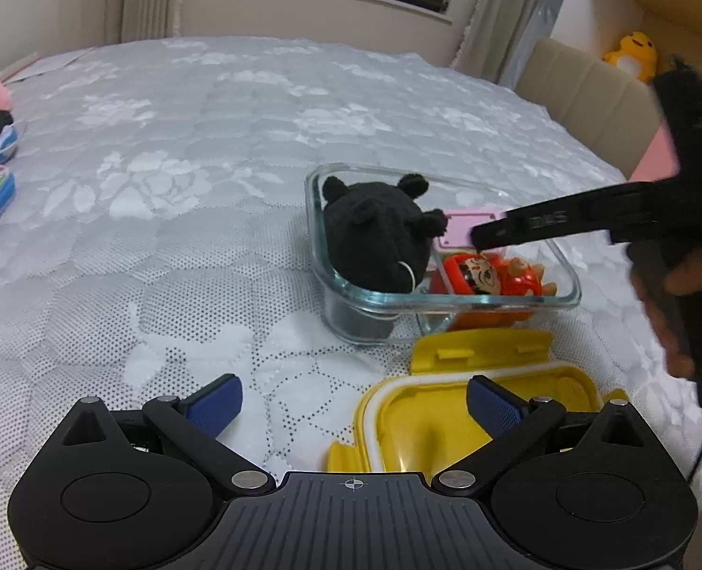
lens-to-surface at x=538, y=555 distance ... 37 mm.
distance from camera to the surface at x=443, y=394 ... 195 mm.
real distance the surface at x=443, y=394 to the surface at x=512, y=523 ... 155 mm.
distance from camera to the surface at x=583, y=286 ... 322 mm.
